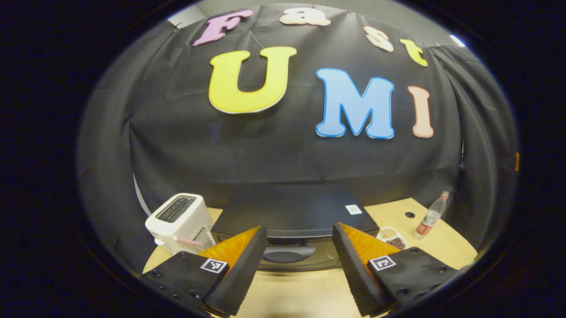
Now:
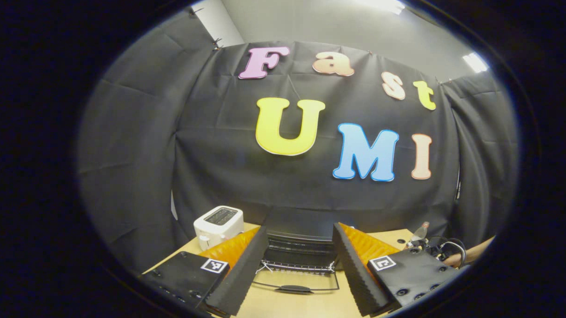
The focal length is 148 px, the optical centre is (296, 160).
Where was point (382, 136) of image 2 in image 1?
[374, 84]
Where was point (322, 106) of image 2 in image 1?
[293, 51]
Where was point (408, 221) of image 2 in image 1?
[414, 189]
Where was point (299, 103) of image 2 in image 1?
[263, 52]
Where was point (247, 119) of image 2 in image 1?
[200, 82]
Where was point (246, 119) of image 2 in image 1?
[199, 81]
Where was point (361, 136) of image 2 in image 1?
[347, 83]
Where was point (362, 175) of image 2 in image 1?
[356, 131]
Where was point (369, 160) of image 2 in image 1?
[362, 112]
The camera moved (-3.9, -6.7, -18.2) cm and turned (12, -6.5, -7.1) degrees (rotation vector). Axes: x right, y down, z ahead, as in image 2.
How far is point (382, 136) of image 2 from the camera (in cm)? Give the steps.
Same point in image 1: (374, 84)
Lens distortion: too large to triangulate
Depth ≈ 69.0 cm
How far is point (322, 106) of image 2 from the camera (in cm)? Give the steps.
Same point in image 1: (293, 51)
Lens distortion: too large to triangulate
Depth ≈ 70.3 cm
